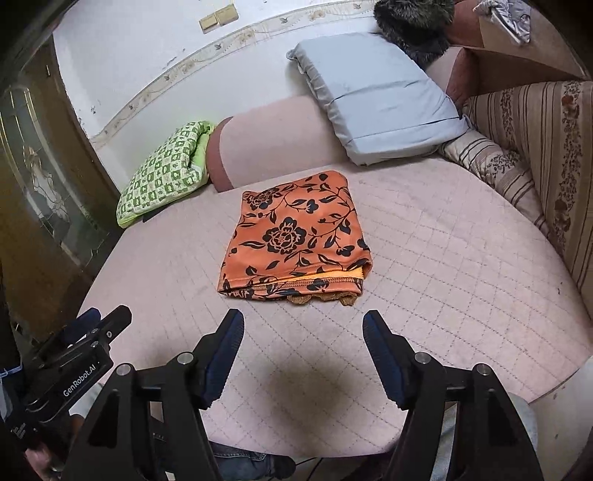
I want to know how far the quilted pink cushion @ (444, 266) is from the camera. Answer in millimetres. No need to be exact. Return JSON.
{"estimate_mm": 294}

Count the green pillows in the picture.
There is one green pillow.

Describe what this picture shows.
A folded orange cloth with a black floral pattern lies on a pale pink quilted seat with pillows and cushions behind it, and black gripper fingers are visible in the foreground.

